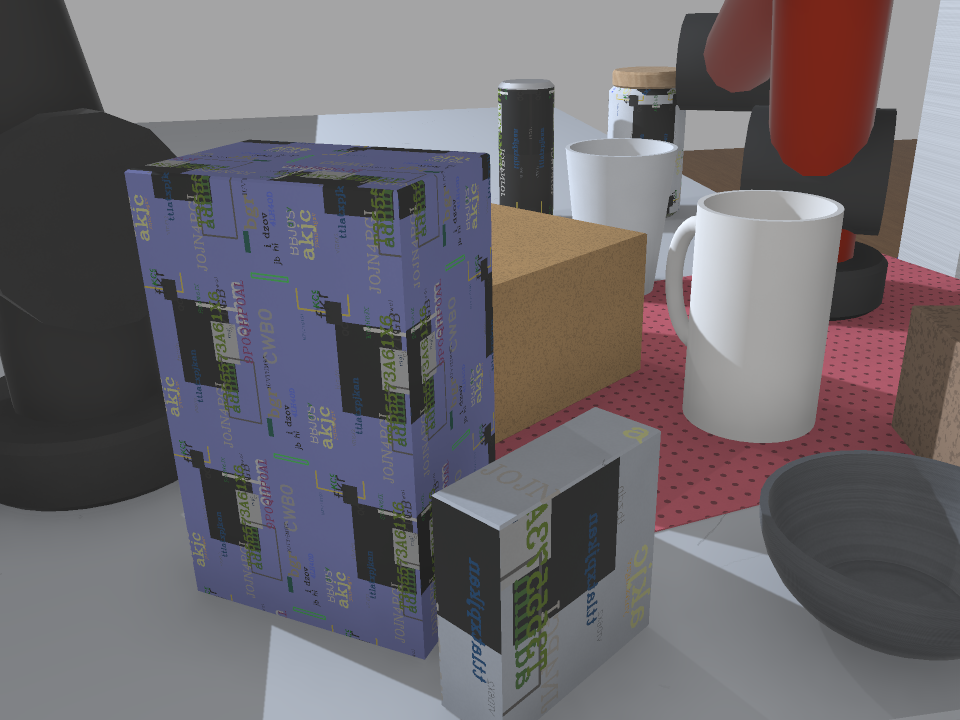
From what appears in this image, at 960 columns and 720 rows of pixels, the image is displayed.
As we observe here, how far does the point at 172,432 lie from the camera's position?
0.324 m

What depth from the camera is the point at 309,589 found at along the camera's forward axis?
32.4 cm

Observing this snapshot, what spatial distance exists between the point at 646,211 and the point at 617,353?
0.159m

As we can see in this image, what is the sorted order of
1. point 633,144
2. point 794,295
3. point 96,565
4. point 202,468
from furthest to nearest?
point 633,144 → point 794,295 → point 96,565 → point 202,468

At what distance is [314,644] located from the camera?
12.70 inches

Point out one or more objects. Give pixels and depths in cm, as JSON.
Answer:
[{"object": "box", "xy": [544, 565], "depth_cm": 26.5}, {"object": "cup", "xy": [623, 187], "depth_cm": 62.2}]

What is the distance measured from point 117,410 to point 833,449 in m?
0.350

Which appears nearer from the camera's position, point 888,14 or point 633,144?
point 888,14

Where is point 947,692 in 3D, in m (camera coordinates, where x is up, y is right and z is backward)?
(-0.110, 0.154, -0.294)

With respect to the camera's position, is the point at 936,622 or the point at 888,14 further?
the point at 888,14

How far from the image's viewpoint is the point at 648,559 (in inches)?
12.35

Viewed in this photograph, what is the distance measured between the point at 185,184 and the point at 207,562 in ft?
0.484

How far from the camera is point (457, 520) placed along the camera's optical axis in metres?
0.257

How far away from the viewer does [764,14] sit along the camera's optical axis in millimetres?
572

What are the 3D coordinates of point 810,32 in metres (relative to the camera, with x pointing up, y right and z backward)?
(0.183, 0.184, -0.498)

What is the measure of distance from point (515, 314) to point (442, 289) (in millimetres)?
161

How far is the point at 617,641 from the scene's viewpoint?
12.30 inches

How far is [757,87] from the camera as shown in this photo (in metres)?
0.767
